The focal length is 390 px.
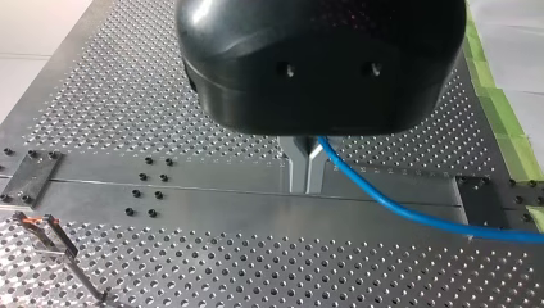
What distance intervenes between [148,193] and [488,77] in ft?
2.060

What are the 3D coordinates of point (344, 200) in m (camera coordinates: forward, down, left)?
(0.536, 0.048, -0.094)

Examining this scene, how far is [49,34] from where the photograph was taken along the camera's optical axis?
1715mm

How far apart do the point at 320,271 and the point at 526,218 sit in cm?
29.2

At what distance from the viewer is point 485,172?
22.59 inches

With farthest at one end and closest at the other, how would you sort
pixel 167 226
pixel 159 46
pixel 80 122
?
1. pixel 159 46
2. pixel 80 122
3. pixel 167 226

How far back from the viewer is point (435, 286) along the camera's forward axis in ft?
1.510

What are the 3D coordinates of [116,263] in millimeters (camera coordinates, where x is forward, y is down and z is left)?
(472, 118, 193)

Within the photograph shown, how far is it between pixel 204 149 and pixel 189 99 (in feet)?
0.403

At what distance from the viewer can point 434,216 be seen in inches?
20.58

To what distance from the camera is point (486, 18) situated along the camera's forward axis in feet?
2.824

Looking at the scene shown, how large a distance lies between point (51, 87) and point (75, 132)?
0.435ft

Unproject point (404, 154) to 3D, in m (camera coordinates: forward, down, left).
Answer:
(0.594, -0.017, -0.195)

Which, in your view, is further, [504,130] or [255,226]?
[504,130]

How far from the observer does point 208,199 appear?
1.751 feet

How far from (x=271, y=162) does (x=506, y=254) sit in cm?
32.9

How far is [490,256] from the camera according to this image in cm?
48.7

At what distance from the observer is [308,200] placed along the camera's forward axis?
1.756ft

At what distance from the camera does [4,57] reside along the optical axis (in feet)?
6.000

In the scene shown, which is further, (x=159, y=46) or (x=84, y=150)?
(x=159, y=46)

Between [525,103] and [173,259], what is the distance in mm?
632

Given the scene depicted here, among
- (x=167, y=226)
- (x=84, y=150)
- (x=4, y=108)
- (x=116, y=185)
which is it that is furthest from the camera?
(x=4, y=108)
